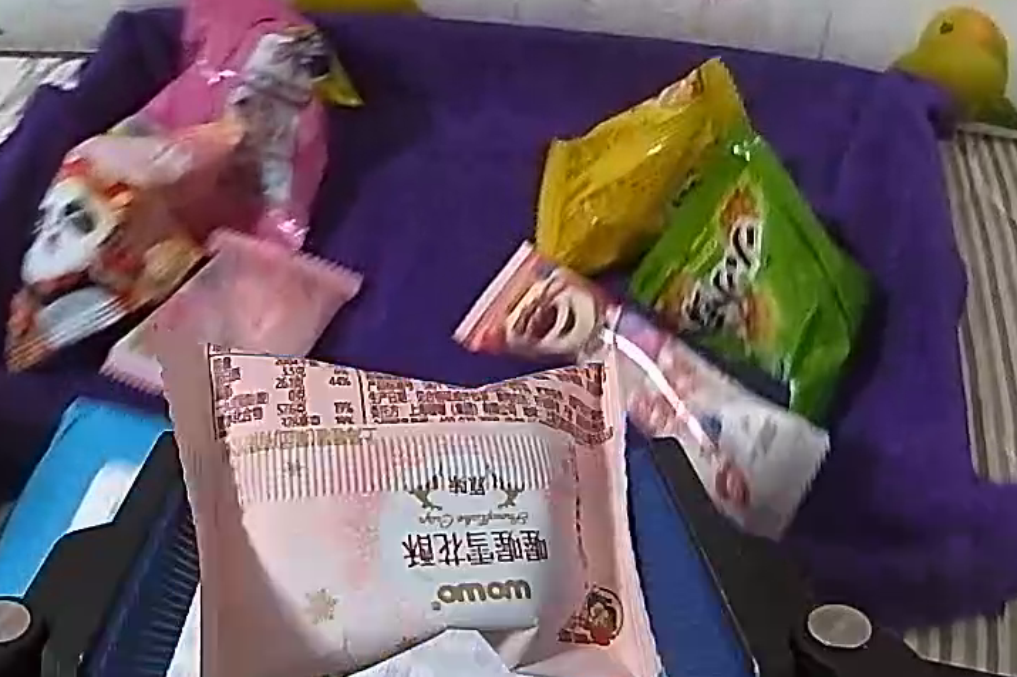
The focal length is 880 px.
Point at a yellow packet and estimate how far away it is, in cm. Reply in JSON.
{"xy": [612, 182], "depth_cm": 27.1}
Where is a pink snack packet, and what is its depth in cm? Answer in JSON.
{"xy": [754, 452], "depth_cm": 20.2}
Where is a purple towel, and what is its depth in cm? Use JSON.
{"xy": [430, 189], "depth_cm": 32.8}
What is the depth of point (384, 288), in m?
0.298
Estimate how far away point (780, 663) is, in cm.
6.7
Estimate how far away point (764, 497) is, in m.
0.200
